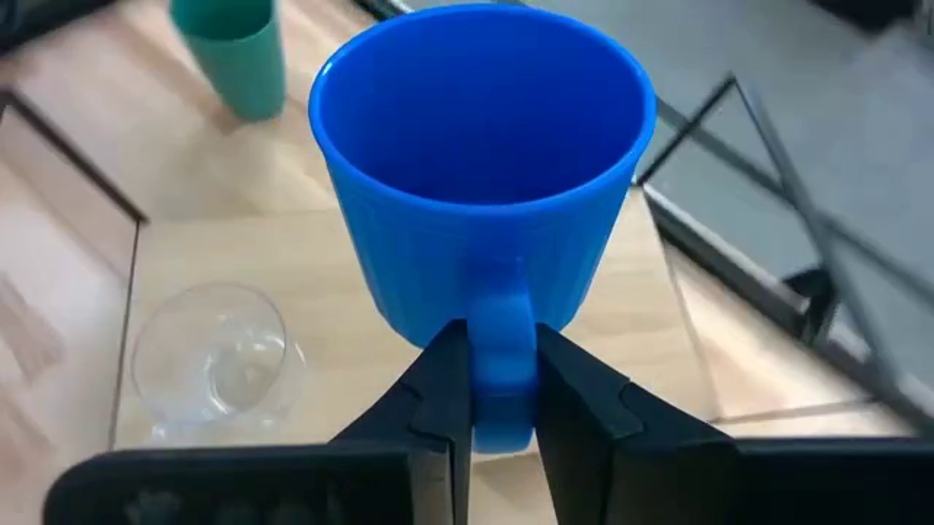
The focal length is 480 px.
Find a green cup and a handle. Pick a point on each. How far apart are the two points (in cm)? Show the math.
Green cup: pixel (228, 28), depth ≈ 40.2 cm
Handle: pixel (501, 318), depth ≈ 9.6 cm
Offset across the image ≈ 29.6 cm
Depth offset = 40.2 - 9.6 = 30.6 cm
Total distance = √(offset across the image² + depth offset²) = √(29.6² + 30.6²) = 42.6 cm
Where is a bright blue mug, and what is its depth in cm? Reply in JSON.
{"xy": [482, 104], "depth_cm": 16.5}
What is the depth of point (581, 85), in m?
0.15
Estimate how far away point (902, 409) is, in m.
0.41
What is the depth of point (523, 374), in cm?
8.9
